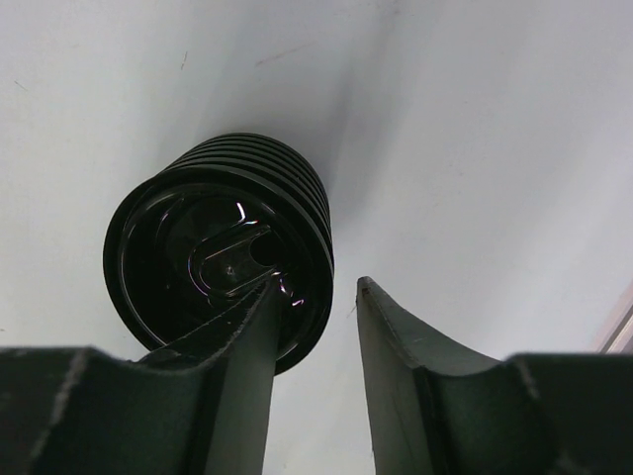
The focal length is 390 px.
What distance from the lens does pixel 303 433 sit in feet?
0.962

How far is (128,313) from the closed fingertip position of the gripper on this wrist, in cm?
7.7

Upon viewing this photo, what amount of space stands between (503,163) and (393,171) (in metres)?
0.063

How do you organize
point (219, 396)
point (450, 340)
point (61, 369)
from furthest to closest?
point (450, 340)
point (219, 396)
point (61, 369)

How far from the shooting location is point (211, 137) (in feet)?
0.699

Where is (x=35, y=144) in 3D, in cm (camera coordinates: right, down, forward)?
(-16.1, -5.4, 21.5)

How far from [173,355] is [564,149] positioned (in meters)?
0.229

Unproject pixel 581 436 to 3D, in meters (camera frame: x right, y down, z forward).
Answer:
(0.020, 0.015, 0.030)

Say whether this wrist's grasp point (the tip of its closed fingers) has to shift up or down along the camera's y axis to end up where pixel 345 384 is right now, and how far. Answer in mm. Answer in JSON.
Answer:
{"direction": "down", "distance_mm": 86}

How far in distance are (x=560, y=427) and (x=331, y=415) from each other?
0.280 metres

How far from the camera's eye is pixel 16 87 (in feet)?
0.670

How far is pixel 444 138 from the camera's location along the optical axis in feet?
0.697

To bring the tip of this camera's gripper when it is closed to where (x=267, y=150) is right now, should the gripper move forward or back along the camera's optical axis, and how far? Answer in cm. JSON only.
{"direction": "forward", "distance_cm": 3.0}

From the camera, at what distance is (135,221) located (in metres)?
0.141

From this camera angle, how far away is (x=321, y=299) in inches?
5.71

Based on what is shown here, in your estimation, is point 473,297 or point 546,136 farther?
point 473,297

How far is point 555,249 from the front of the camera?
0.237 m

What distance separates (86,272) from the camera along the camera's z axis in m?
0.244

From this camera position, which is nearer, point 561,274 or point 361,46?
point 361,46

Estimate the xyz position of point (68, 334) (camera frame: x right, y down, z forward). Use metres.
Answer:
(-0.173, 0.065, 0.262)

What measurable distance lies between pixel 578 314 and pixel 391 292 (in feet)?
0.416

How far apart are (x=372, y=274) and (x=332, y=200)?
54 millimetres

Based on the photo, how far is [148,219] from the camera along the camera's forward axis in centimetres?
14.4

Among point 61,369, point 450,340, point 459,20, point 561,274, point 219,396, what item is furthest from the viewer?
point 561,274

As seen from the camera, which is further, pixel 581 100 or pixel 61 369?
pixel 581 100

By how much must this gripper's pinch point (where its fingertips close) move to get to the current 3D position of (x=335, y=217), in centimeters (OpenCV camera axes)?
(1.0, -3.0, 8.0)

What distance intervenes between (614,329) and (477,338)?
9.5 centimetres
